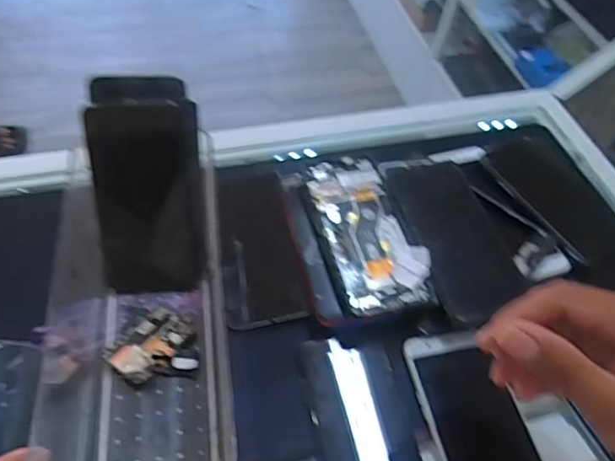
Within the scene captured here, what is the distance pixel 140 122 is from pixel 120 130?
0.053 ft

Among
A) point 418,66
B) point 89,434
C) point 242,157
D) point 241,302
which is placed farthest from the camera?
point 418,66

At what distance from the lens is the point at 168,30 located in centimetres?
225.3

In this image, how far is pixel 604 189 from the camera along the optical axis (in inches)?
21.97

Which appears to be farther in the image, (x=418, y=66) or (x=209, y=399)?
(x=418, y=66)

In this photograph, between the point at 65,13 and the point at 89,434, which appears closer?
the point at 89,434

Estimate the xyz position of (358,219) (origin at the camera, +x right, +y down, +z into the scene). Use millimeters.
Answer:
(44, -10, 453)

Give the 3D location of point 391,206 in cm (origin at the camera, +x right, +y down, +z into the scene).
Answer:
(7.5, -2.2, 46.6)

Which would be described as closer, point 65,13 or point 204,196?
point 204,196

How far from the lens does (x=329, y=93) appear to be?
2.04 metres

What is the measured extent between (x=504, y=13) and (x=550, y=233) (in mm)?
1323

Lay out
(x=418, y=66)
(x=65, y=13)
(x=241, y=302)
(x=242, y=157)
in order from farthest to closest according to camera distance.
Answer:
(x=65, y=13)
(x=418, y=66)
(x=242, y=157)
(x=241, y=302)

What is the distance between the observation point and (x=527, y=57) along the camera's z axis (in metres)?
1.44

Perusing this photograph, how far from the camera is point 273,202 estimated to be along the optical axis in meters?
0.48

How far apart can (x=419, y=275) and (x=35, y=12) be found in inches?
94.61

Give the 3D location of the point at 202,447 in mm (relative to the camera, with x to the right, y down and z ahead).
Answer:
(-76, 156, 376)

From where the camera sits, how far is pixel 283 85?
2072 millimetres

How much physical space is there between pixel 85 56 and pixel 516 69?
1655 mm

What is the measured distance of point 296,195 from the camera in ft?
1.57

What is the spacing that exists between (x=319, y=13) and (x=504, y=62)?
1.08m

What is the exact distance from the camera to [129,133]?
39.7 centimetres

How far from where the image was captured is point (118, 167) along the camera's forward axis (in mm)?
406

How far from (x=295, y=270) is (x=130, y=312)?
5.60 inches
